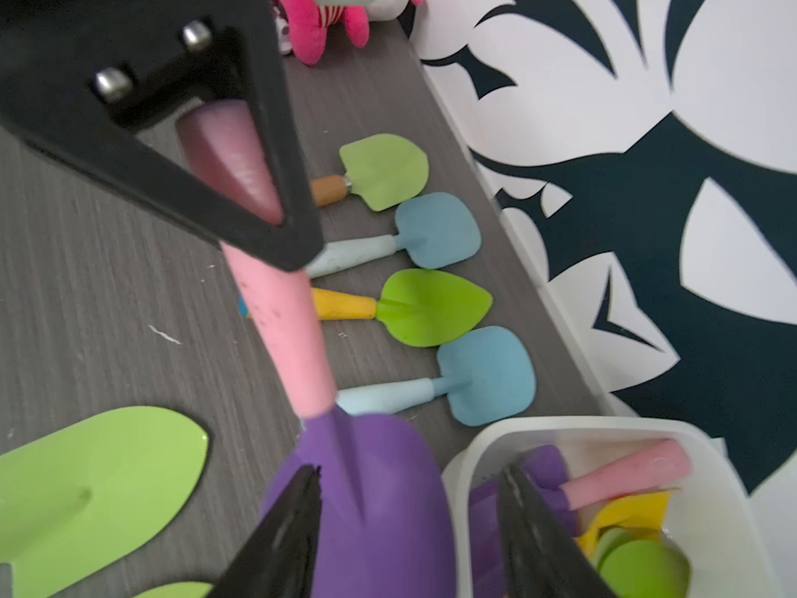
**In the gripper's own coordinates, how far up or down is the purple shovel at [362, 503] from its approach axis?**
Down 5.5 centimetres.

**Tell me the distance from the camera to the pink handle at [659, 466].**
28.5 centimetres.

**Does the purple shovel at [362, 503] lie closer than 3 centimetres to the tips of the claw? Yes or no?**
No.

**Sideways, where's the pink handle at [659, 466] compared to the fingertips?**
Right 18.2 centimetres.

